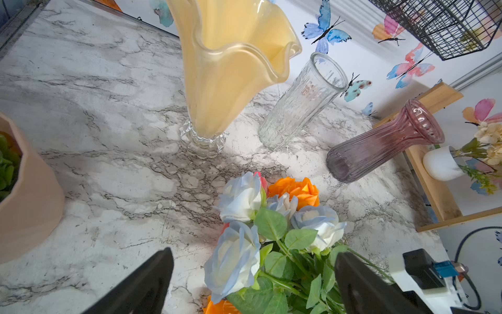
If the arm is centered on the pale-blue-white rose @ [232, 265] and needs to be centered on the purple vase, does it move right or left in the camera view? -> right
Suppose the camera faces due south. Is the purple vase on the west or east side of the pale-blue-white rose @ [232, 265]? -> west
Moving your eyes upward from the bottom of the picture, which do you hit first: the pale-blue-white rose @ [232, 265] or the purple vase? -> the pale-blue-white rose
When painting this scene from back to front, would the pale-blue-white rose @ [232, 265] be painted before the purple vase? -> no
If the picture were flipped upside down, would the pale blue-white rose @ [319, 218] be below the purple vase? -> no
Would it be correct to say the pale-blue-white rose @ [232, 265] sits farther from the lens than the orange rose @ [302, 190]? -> no
